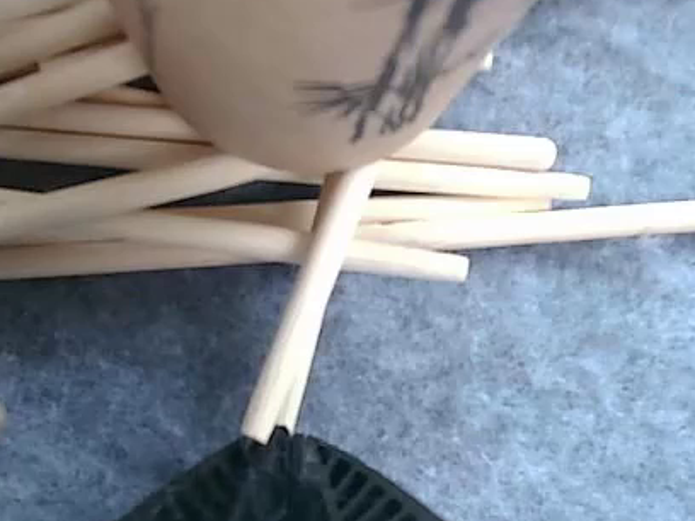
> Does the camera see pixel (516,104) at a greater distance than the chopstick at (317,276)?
Yes.
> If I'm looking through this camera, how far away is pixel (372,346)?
13.8 cm.
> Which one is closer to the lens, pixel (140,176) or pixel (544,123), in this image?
Pixel (140,176).
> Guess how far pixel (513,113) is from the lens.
14.8 cm.
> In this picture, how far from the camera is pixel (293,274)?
13.9 cm.
